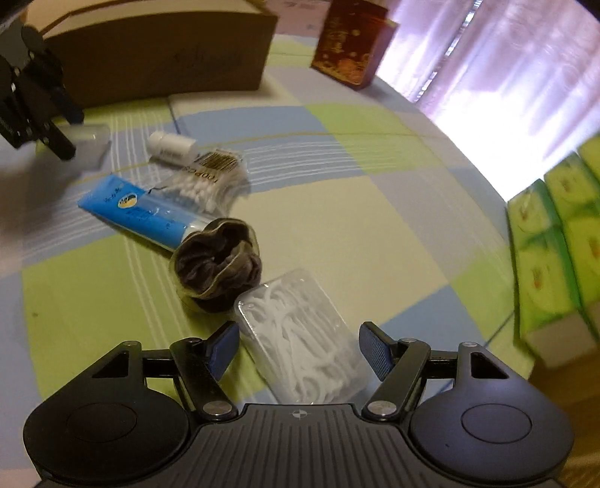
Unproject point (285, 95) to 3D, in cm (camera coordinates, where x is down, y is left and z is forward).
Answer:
(-23.4, 1.8, 35.2)

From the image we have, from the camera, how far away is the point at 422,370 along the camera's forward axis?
7.6 centimetres

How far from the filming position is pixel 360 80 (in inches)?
16.16

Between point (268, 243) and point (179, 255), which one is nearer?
point (179, 255)

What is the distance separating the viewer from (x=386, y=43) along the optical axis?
0.361 metres

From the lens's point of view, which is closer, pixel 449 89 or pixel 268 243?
pixel 268 243

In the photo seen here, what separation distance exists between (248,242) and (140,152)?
17.6 centimetres

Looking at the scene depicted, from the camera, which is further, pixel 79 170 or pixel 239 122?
pixel 239 122

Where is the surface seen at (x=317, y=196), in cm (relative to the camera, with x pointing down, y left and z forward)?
(-5.9, -1.7, 25.8)

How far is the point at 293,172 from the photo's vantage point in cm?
26.7

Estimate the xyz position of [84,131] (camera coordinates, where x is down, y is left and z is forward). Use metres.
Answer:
(-0.126, 0.211, 0.194)

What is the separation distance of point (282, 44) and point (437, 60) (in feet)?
3.262

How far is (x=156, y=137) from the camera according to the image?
220 millimetres

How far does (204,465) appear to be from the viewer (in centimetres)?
3.9

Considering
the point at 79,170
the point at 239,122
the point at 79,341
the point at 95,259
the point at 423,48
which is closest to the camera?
the point at 79,341

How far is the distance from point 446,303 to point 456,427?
217mm

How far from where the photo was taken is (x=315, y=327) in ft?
0.468

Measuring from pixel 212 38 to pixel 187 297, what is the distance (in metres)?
0.306

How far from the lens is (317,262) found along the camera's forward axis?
220 millimetres

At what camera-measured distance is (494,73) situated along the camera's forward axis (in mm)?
814

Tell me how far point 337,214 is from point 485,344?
19.7cm

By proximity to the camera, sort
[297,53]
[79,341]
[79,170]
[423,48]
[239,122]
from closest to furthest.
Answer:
[79,341] < [79,170] < [239,122] < [297,53] < [423,48]

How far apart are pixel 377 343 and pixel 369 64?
465 mm
